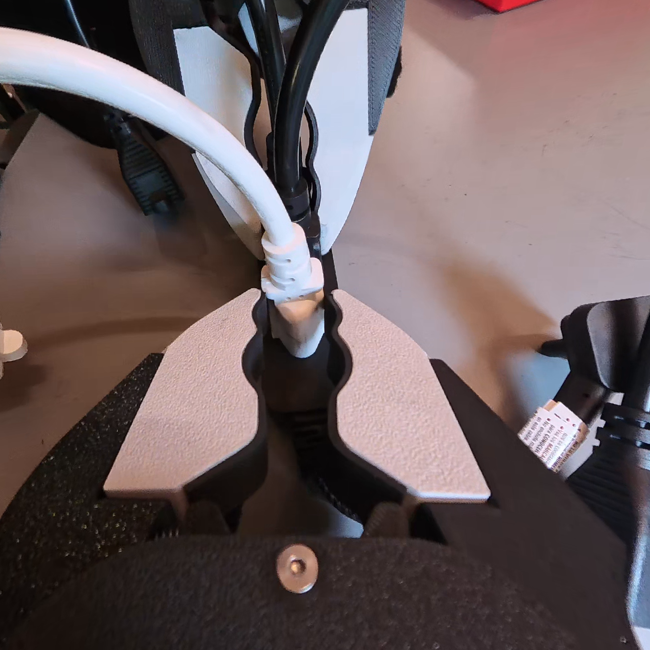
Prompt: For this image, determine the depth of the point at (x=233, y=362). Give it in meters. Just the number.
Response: 0.091

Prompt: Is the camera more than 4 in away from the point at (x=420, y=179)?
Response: yes

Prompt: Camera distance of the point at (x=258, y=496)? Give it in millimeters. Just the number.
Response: 150

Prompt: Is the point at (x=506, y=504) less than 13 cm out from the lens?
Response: yes

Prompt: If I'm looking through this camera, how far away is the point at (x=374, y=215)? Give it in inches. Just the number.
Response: 8.9

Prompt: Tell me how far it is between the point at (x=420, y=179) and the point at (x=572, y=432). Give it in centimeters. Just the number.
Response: 17.1

